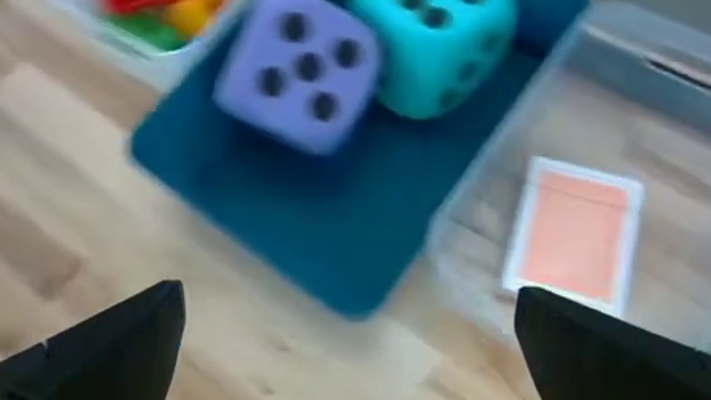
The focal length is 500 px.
What distance is pixel 227,325 from the camera at?
I'd say 12.6 inches.
Checking: how far is pixel 554,269 from my camera right now?
Roughly 12.0 inches.
For this image, is pixel 660,48 less than 30 inches away from the camera? Answer yes or no.
Yes.
Please determine how far apart pixel 503,322 and pixel 359,198 are.
4.8 inches or so.
